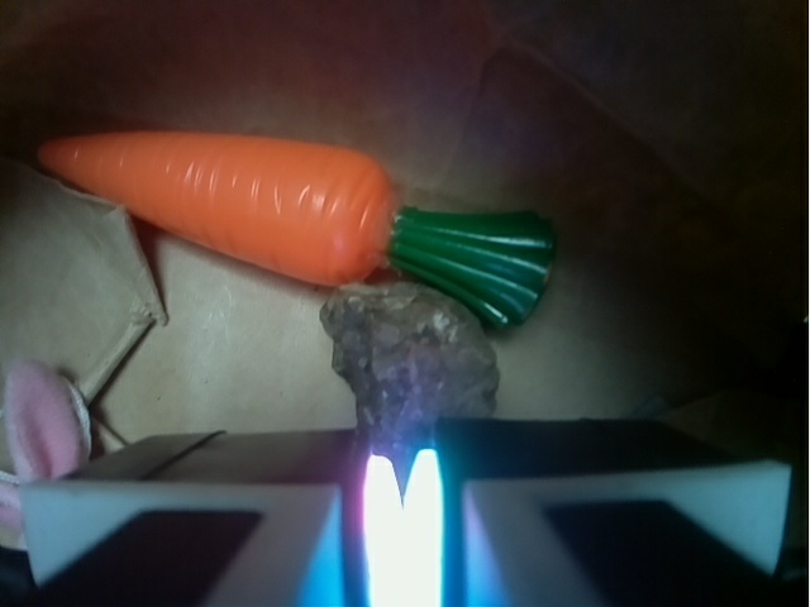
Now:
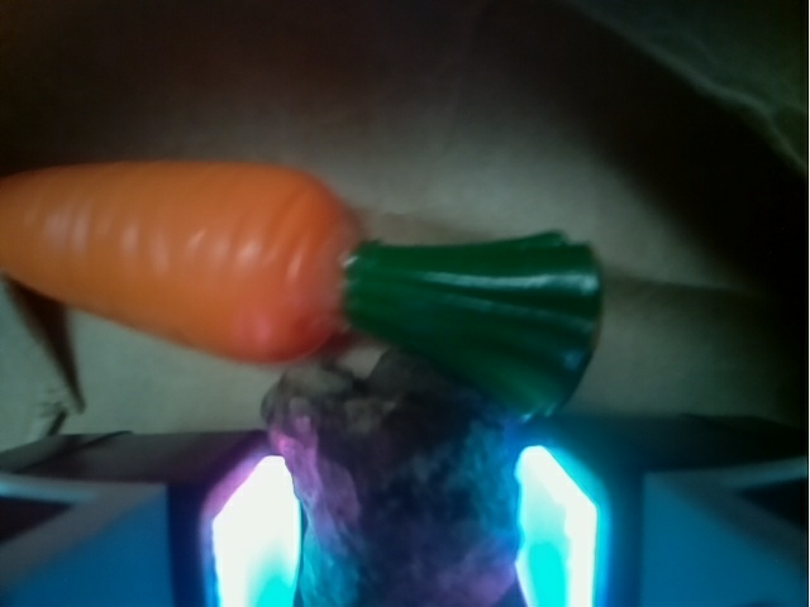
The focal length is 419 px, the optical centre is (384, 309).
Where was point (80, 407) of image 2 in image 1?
[166, 320]
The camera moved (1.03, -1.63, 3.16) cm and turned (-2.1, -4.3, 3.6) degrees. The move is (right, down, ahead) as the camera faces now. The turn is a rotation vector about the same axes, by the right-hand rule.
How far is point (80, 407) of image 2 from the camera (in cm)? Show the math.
Match in image 1: (166, 320)
Lens distortion: too large to triangulate
Depth ≈ 7.4 cm
